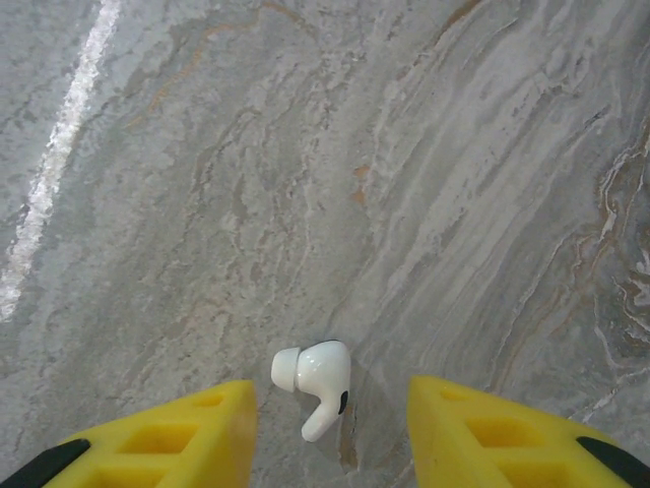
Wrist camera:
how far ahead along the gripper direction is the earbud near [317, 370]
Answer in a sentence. For the fingertips to be even with the earbud near [317, 370], the arm must advance 0.7 in.
